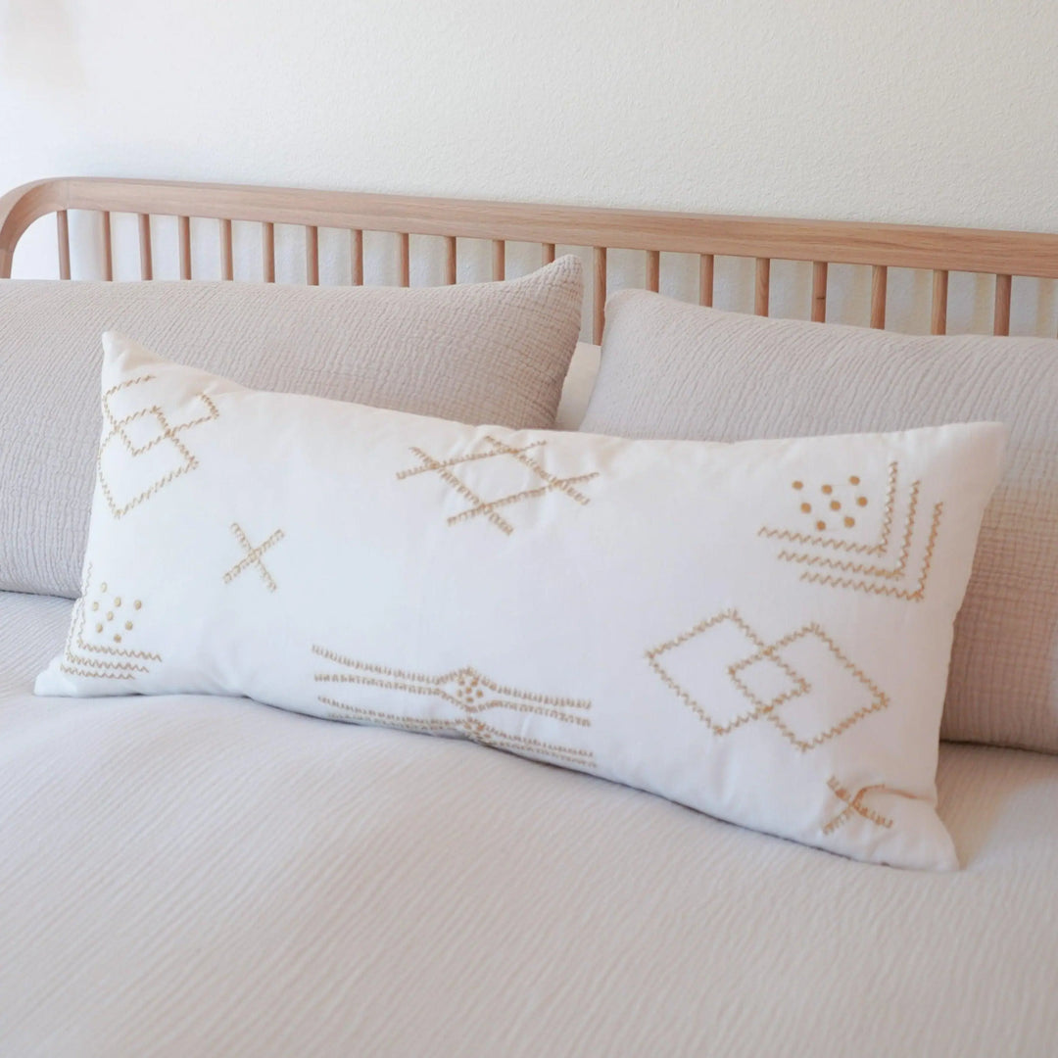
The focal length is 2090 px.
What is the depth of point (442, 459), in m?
2.137
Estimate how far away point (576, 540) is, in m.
2.026
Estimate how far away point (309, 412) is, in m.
2.221
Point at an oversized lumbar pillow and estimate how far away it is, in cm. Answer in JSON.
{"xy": [548, 594], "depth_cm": 201.3}
